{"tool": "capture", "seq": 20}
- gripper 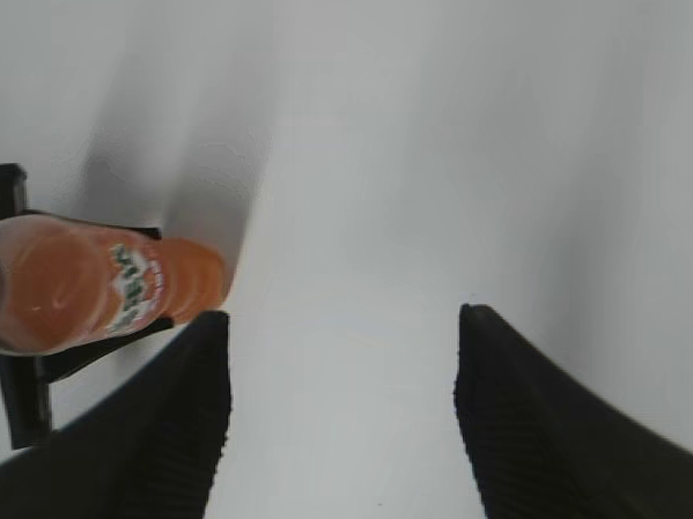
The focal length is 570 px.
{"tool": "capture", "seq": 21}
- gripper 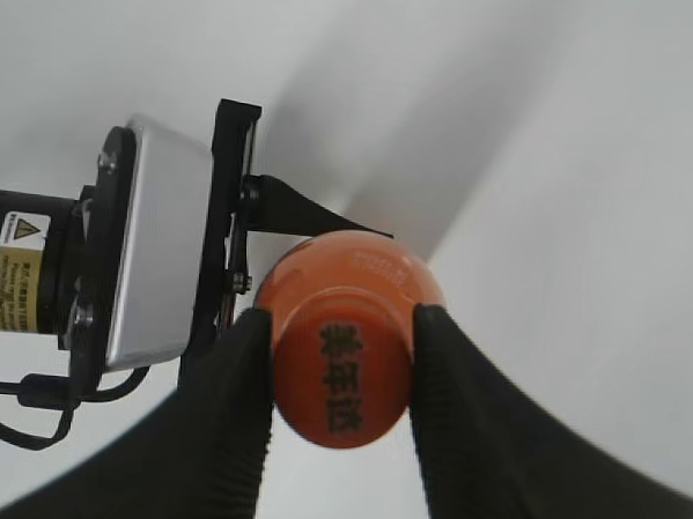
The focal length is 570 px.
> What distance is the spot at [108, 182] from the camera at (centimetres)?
about 16.7 cm
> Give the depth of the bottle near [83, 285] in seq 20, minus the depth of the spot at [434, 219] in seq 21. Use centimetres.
-11.4 cm
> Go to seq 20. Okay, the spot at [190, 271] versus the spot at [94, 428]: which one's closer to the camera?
the spot at [94, 428]
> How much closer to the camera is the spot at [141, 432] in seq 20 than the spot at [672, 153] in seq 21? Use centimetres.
26.1 cm
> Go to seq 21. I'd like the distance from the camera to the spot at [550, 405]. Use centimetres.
about 34.7 cm
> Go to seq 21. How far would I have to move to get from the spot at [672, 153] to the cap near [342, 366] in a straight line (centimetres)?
about 31.0 cm
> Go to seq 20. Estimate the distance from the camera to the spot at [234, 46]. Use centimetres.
about 41.4 cm
